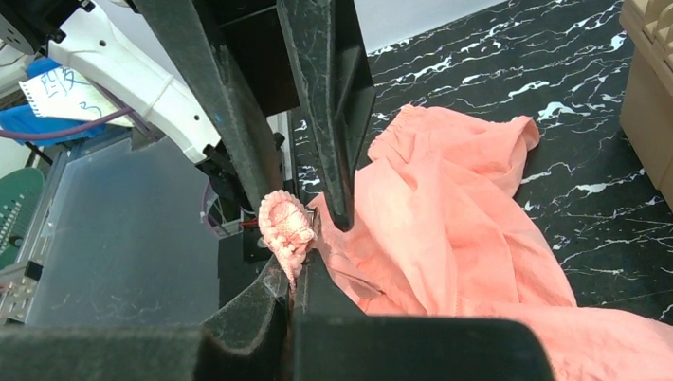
[request] Which one is more in the foreground, the spot at pixel (475,84) or the spot at pixel (187,142)?
[A] the spot at pixel (187,142) [B] the spot at pixel (475,84)
[reply] A
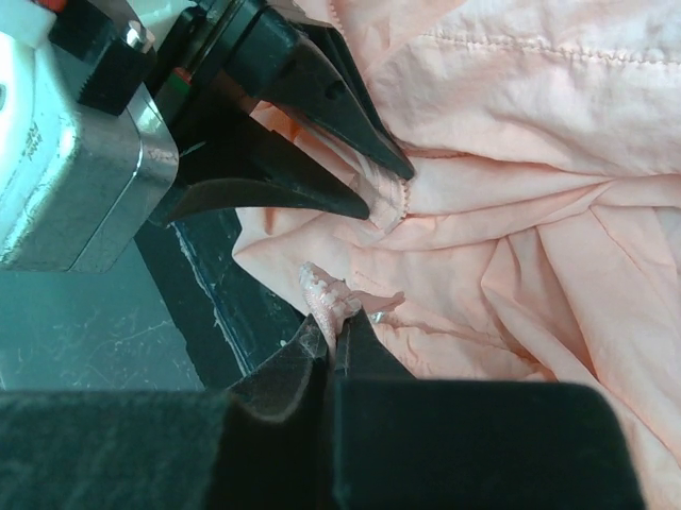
[request] Which one is more in the foreground, the spot at pixel (485,175) or the spot at pixel (414,268)?
[A] the spot at pixel (414,268) [B] the spot at pixel (485,175)
[reply] B
